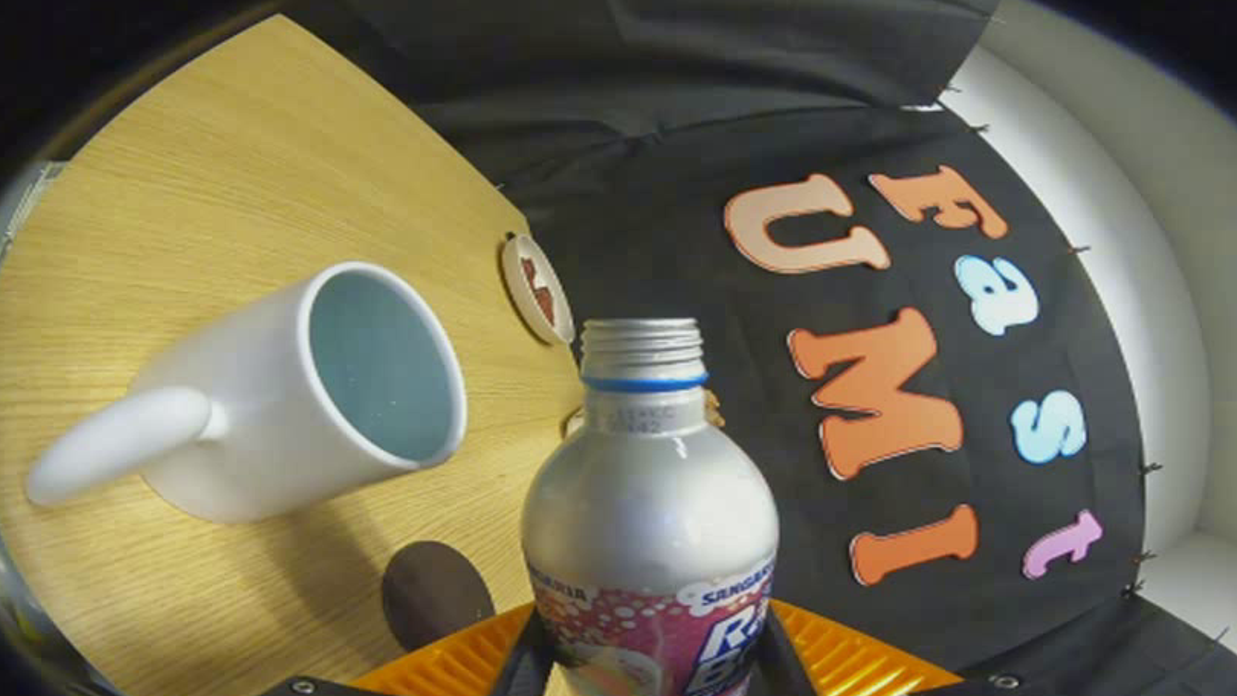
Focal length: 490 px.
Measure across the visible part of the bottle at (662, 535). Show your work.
Actual size ≈ 6.2 cm
Endpoints: (522, 516), (776, 552)
Size in the image = sqrt((776 - 522)^2 + (552 - 516)^2) = 257 px
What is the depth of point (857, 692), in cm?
8.4
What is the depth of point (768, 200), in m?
0.773
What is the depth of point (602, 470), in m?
0.107
